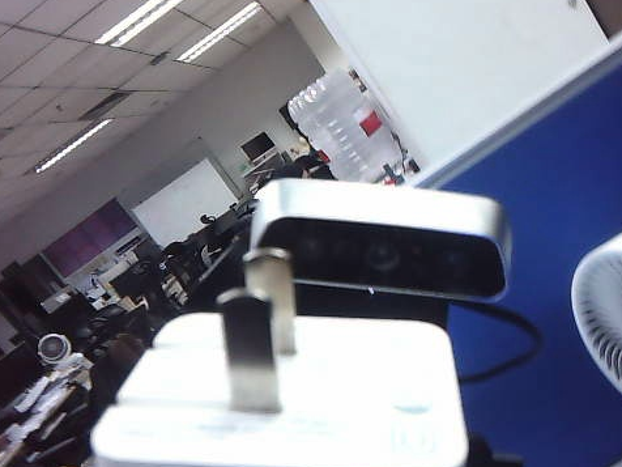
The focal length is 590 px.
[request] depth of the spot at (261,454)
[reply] 6.7 cm
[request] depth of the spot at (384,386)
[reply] 7.8 cm
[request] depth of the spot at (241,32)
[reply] 575.6 cm
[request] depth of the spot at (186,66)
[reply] 585.5 cm
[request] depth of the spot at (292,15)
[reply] 565.4 cm
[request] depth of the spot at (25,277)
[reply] 568.8 cm
